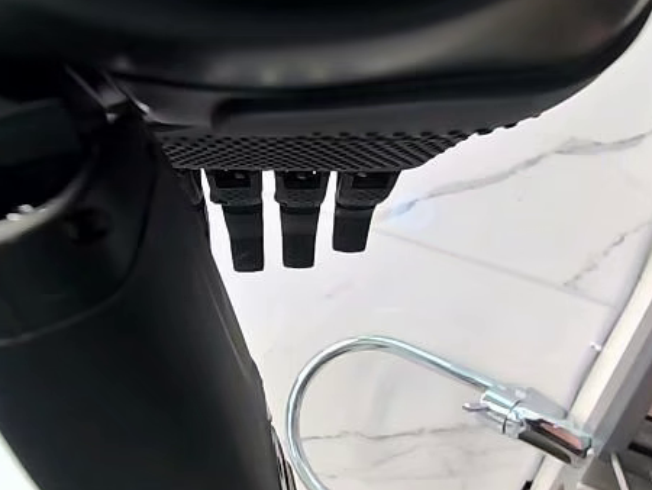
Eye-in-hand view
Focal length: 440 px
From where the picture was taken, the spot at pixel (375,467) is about 60.5 centimeters away.
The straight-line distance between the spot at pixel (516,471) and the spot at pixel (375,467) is 17.0 centimeters.
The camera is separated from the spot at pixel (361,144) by 8.7 centimeters.
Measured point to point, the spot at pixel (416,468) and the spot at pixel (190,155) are 60.3 centimeters apart.
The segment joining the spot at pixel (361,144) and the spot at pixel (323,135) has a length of 1.0 centimeters.
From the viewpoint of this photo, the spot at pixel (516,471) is 54.2 centimeters away.
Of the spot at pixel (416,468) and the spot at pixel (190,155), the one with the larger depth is the spot at pixel (416,468).
